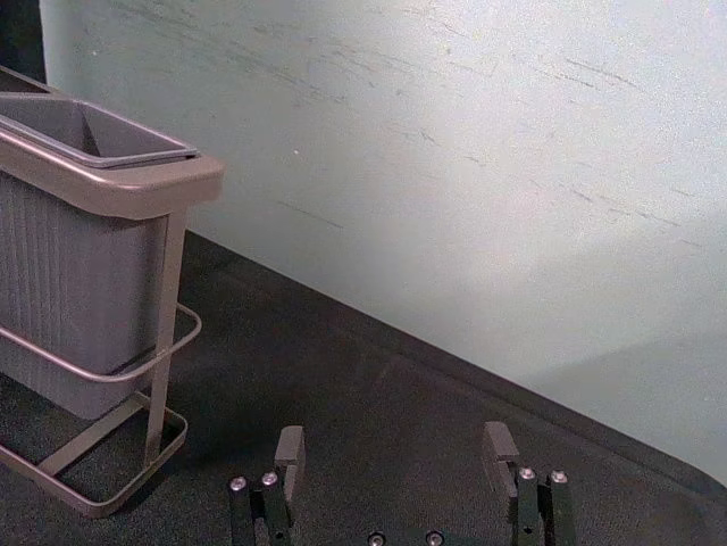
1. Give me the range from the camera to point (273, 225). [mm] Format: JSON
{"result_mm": 776}
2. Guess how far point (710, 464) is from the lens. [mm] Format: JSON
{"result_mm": 682}
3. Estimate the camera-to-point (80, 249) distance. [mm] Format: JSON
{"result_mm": 155}
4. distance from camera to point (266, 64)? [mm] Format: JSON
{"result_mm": 681}
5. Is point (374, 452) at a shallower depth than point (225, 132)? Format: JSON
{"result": true}
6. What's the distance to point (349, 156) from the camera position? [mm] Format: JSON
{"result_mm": 691}
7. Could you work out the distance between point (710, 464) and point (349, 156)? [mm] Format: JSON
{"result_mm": 730}
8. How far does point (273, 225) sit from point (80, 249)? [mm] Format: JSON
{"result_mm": 628}
